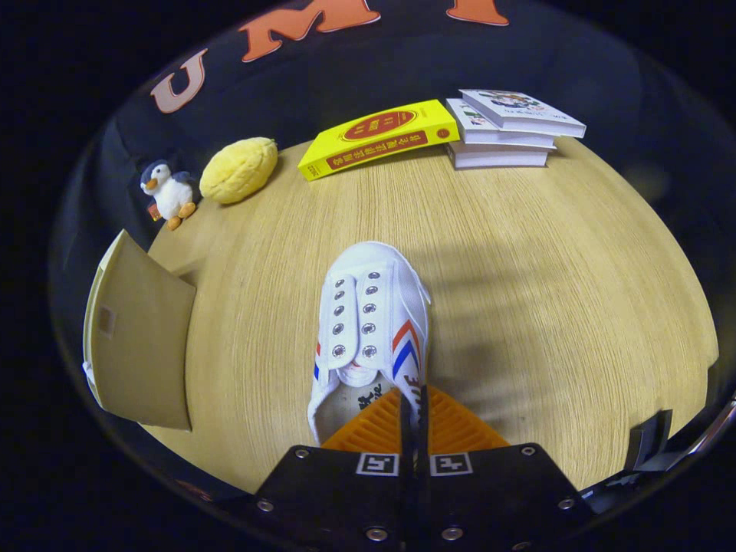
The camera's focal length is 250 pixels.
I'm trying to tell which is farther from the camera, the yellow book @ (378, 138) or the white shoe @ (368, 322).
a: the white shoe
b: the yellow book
b
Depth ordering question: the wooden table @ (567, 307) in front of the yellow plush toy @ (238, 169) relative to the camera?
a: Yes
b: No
a
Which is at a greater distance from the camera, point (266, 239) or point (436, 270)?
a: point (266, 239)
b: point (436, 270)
a
